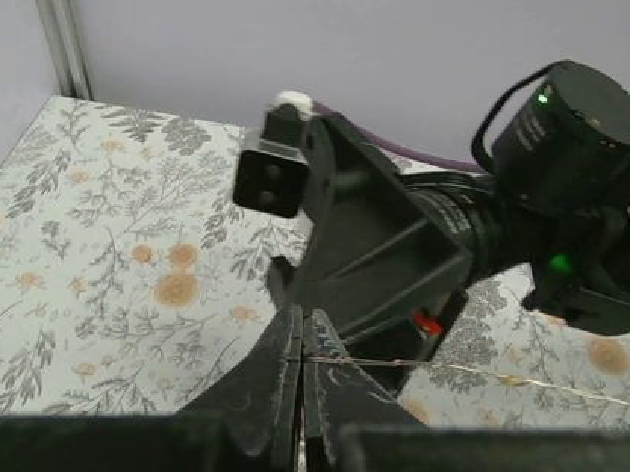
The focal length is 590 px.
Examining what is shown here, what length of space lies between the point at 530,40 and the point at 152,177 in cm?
42.8

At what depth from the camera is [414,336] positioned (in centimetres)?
25.6

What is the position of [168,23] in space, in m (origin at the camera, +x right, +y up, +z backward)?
(-0.166, 0.241, -0.669)

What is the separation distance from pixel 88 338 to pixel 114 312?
3.2 centimetres

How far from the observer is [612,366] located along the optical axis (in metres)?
0.537

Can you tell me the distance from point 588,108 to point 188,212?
0.440 meters

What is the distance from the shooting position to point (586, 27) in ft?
1.980

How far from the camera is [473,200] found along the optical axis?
0.959ft

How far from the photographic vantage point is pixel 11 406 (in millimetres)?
465

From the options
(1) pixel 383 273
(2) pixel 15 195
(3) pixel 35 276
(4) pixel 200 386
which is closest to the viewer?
(1) pixel 383 273

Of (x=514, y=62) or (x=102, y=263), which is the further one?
(x=514, y=62)

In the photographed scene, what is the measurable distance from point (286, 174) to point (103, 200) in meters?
0.358

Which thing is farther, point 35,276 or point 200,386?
point 35,276

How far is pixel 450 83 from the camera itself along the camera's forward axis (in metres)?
0.673

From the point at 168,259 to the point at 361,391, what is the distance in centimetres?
50.5

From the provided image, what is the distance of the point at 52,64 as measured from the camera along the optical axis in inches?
27.85

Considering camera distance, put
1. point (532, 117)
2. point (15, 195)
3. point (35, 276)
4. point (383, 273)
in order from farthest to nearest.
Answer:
point (15, 195), point (35, 276), point (532, 117), point (383, 273)

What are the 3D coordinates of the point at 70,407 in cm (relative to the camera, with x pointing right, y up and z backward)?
(-19.8, -13.9, -46.9)

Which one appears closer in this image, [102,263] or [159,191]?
[102,263]

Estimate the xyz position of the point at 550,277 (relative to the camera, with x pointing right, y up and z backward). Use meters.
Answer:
(0.128, -0.023, -0.321)

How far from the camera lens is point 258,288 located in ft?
1.839

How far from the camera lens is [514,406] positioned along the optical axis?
50.4 cm

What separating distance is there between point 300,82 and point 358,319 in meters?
0.535
